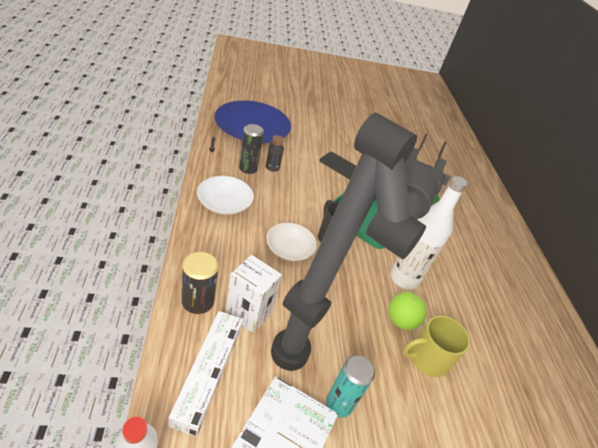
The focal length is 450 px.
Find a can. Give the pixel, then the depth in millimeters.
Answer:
[251, 148], 1186 millimeters

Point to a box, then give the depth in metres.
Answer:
(205, 375), 0.771 metres

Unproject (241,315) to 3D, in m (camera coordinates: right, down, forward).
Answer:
(-0.114, 0.180, 0.881)

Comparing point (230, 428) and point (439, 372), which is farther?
point (439, 372)

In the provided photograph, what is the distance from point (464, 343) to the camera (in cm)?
88.2

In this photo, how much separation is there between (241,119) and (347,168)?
38.2 cm

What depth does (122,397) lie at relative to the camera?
1.38 m

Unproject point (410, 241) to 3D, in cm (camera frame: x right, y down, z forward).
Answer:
(14.7, 2.3, 59.3)

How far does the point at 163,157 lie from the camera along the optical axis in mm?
2240

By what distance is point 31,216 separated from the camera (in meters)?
1.81

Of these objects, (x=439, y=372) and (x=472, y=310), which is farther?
(x=472, y=310)

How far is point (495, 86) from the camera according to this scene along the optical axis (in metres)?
1.58

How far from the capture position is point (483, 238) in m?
1.25

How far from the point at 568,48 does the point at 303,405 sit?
3.908 ft

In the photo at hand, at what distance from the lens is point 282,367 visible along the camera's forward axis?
2.761ft

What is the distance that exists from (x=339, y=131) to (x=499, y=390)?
3.043ft

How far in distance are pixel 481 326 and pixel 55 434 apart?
1.19 m

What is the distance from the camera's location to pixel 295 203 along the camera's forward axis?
1200 mm

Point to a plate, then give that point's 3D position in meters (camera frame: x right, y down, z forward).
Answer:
[252,113], at (-0.154, -0.363, 1.473)

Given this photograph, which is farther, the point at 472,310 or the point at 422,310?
the point at 472,310
